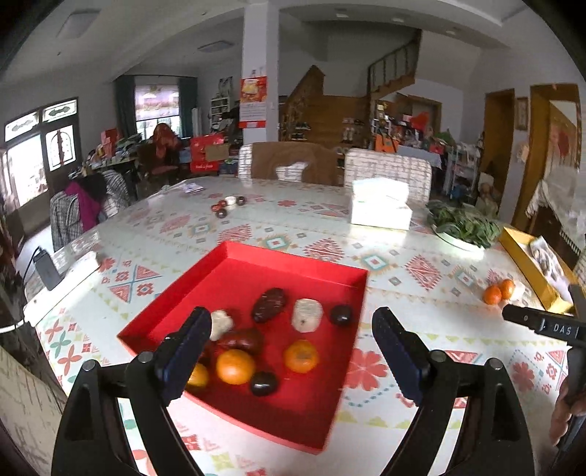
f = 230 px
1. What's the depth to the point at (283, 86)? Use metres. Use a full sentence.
From the lens, the point at (283, 86) is about 4.12 m away.
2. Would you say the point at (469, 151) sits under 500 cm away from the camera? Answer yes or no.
yes
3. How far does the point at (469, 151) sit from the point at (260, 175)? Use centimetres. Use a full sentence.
The direct distance between the point at (260, 175) and the point at (469, 151) works out to 371 cm.
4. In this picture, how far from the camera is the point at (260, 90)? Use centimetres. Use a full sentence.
The point at (260, 90) sits 213 cm from the camera.
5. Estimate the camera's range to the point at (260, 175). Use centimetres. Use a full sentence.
The estimated depth of the point at (260, 175) from the camera is 100 cm.
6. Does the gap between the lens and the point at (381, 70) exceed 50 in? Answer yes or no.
yes
